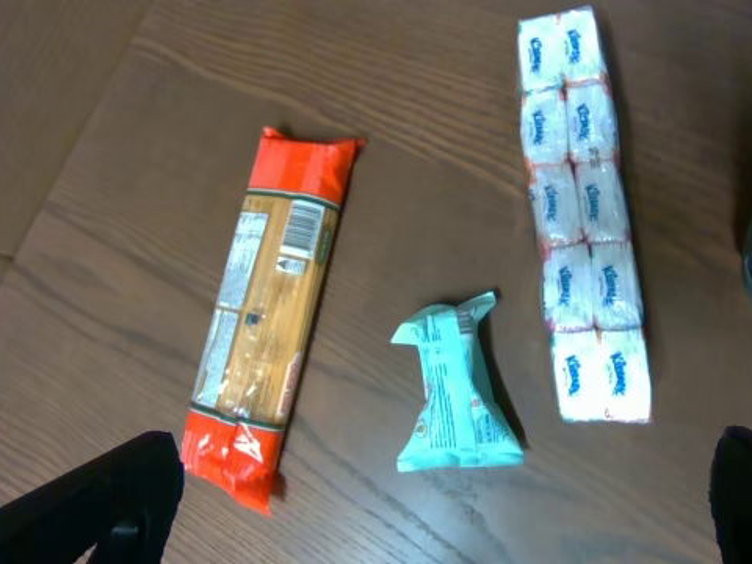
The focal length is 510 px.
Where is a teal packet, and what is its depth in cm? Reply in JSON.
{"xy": [464, 437], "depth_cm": 34.4}
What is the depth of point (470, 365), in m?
0.344
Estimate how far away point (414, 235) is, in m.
0.414
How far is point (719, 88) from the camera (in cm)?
37.6
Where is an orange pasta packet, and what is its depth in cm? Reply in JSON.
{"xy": [287, 226], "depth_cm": 40.5}
